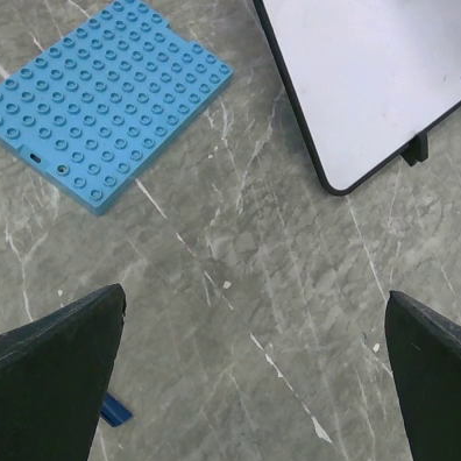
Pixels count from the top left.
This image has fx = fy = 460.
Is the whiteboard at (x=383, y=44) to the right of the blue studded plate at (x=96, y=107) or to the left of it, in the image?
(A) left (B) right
B
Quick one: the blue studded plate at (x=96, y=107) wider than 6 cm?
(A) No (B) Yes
B
